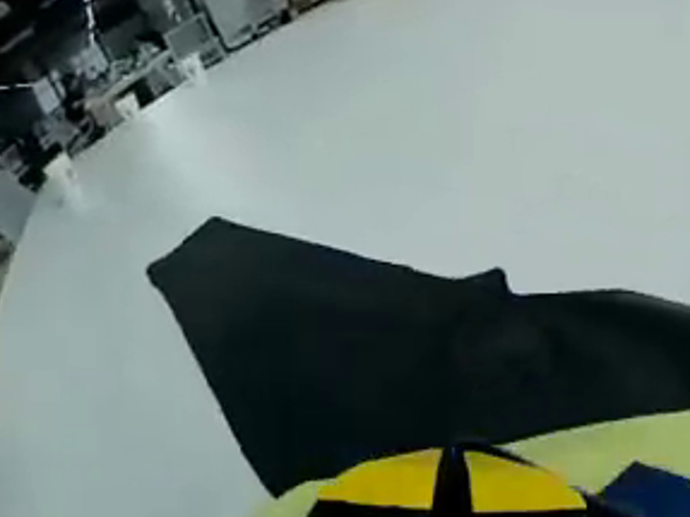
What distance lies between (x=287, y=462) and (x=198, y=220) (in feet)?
1.054

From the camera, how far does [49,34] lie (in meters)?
4.655

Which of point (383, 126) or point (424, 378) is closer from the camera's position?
point (424, 378)

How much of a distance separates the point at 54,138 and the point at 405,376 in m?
5.780

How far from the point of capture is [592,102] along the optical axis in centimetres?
34.7

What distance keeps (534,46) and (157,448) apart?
1.689 ft

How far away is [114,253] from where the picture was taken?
1.728 feet

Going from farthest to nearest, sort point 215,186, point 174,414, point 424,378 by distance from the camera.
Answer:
point 215,186 > point 174,414 > point 424,378

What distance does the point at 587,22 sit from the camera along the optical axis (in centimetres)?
49.7

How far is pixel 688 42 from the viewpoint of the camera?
0.364 meters

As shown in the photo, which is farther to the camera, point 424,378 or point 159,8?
point 159,8

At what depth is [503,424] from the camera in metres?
0.181

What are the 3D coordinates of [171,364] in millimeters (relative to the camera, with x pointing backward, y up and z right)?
(-318, -70, -116)

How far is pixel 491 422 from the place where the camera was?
18.4 centimetres

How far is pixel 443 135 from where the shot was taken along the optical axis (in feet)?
1.324

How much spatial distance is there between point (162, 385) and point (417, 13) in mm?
830

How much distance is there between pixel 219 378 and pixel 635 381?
0.218 meters

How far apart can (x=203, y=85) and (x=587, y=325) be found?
3.971 ft

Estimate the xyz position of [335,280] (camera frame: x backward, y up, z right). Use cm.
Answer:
(-31.0, -1.3, -0.6)

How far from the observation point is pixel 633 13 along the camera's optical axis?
475mm

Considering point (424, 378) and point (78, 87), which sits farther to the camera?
point (78, 87)

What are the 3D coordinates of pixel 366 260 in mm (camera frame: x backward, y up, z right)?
(-311, -2, 13)

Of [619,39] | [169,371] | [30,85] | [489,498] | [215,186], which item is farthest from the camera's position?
[30,85]
